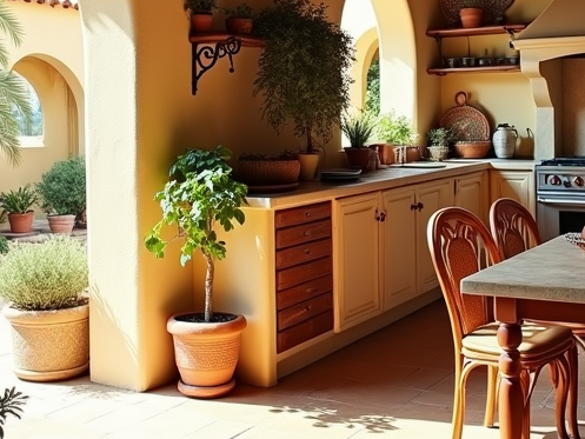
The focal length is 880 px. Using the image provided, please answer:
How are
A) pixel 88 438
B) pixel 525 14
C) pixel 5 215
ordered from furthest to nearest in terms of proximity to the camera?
pixel 5 215 > pixel 525 14 > pixel 88 438

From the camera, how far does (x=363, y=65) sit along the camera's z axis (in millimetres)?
13065

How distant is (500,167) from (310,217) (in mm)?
2801

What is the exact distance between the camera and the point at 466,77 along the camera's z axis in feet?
25.5

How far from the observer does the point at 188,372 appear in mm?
4540

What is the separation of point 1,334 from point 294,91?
2.59m

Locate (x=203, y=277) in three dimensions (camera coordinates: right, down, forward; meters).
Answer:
(-0.48, 0.31, 4.87)

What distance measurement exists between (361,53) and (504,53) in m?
5.88

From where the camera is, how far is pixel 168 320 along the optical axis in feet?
15.4

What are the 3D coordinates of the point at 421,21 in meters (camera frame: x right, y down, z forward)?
(1.13, -1.73, 7.51)

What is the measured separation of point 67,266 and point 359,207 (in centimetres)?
171

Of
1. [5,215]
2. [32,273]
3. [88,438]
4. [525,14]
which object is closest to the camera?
[88,438]

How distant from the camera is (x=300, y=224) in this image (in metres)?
4.80

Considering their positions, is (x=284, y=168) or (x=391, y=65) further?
(x=391, y=65)

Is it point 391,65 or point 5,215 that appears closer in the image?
point 391,65

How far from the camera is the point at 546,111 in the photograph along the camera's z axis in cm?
717

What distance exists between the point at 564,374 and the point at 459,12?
4.65 metres

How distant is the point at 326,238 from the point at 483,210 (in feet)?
7.89

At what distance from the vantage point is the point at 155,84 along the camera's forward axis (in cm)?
454

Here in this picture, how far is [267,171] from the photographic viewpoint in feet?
15.9

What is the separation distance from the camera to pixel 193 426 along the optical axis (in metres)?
4.14

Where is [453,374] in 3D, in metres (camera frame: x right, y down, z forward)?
(0.90, 0.86, 4.95)
